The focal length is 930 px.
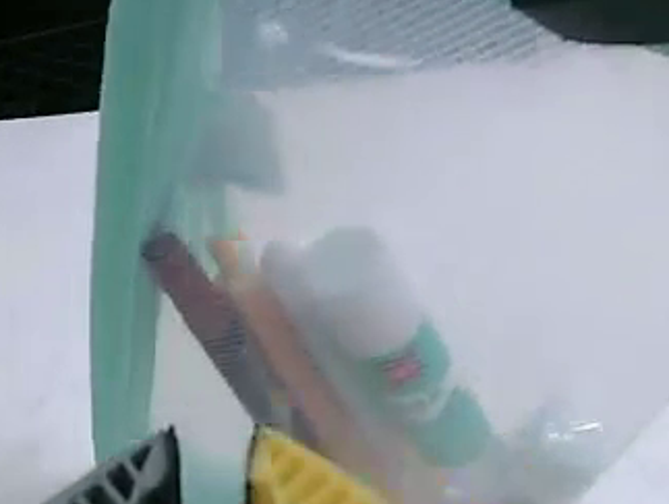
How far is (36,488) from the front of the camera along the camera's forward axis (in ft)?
1.007

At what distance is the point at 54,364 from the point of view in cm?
35.4

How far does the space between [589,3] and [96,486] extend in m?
0.089

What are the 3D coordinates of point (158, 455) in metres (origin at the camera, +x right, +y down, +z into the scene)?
(-0.024, 0.027, 0.124)

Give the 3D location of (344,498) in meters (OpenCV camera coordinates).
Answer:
(0.001, 0.032, 0.122)

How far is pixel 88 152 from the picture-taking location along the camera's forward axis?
47.7 cm

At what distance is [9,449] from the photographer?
0.319 m

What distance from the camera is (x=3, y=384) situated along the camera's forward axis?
1.122 feet

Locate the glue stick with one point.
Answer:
(375, 320)

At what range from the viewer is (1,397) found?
0.337 meters

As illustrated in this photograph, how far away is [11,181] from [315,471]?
361 mm

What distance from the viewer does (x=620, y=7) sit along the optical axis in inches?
4.90

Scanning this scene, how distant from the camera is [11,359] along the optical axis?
35.2cm
